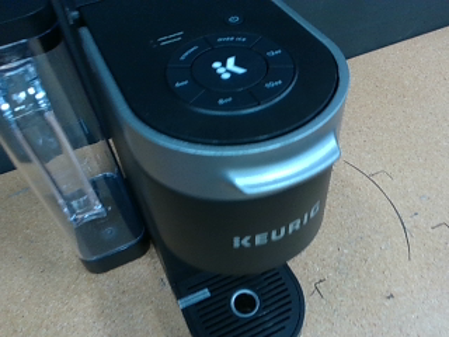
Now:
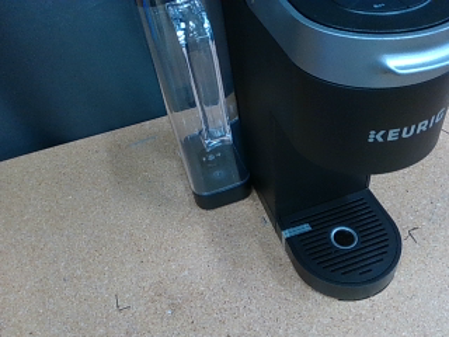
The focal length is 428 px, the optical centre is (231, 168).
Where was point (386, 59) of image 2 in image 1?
[232, 177]
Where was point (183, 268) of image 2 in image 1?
out of view
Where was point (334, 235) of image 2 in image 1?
[235, 300]
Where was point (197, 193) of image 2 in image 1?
[83, 258]
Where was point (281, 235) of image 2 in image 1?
[178, 303]
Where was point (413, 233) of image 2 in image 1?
[319, 287]
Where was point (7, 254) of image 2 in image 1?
out of view
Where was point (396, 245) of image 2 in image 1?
[299, 308]
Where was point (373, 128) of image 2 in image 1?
[238, 234]
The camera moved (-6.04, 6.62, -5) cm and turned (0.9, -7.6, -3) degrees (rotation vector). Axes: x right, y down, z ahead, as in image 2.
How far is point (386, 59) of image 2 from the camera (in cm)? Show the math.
Match in image 1: (232, 177)
Lens distortion: small
With the camera's turn undone = (232, 177) rotated by (-0.9, 7.6, 3) degrees = (288, 185)
Shift in y = 185 − 59 = 126 px
Pixels from centre = 185 − 168 = 17 px
Depth = (focal length × move down − pixels from centre × move ahead) ÷ shift = (428 × 6.62 − 17 × (-5)) ÷ 126 = (2833.36 − (-85)) ÷ 126 = 2918.36 ÷ 126 = 23.2 cm
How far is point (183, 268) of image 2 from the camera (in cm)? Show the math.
Match in image 1: out of view, so can't triangulate
Depth ≈ 49.8 cm
